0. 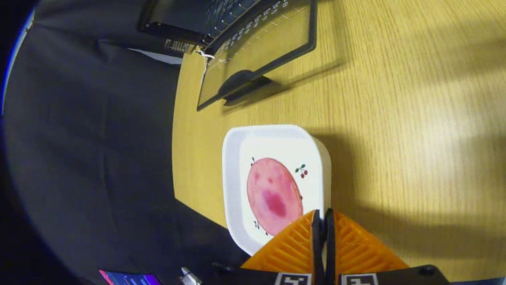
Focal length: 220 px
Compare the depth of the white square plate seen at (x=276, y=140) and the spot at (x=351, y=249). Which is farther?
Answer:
the white square plate seen at (x=276, y=140)
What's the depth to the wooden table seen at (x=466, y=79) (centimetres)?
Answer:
8.2 centimeters
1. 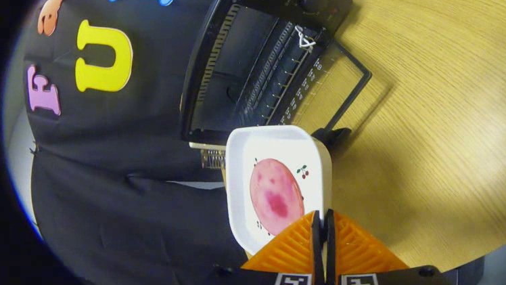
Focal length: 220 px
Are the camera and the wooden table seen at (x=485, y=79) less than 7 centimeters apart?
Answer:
no
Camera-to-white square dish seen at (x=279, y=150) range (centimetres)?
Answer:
19.9 centimeters
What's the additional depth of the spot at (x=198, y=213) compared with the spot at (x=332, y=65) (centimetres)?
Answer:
51.0 centimeters
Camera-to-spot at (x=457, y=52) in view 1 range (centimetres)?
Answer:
11.8 centimeters
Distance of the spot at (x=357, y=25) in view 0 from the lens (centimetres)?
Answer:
15.1 centimeters
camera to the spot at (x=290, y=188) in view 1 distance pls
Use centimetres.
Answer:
18.3 centimeters
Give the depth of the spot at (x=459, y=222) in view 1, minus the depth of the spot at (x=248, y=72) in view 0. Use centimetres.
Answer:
-10.0 centimeters
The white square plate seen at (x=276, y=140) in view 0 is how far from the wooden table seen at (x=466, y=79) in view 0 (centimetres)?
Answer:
16.5 centimeters
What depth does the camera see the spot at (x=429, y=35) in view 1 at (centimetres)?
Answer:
14.2 centimeters
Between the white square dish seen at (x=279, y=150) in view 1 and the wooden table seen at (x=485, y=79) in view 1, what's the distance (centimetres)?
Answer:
20.8 centimeters
